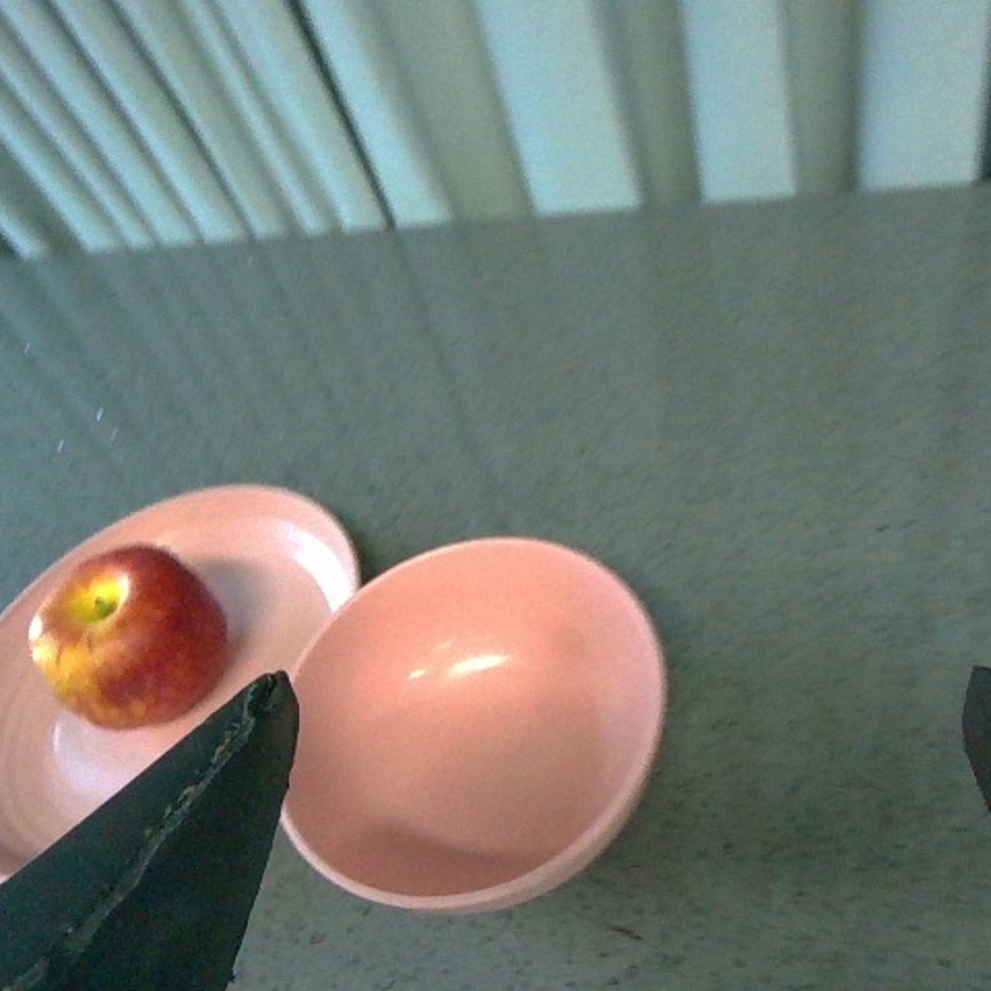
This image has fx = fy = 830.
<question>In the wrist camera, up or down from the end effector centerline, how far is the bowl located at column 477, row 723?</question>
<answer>16.5 cm down</answer>
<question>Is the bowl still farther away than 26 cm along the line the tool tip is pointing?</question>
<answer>no</answer>
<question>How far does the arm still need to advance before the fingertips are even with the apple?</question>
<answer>approximately 18.3 cm</answer>
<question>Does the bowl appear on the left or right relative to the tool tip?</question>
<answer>left</answer>
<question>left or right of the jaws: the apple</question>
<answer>left</answer>
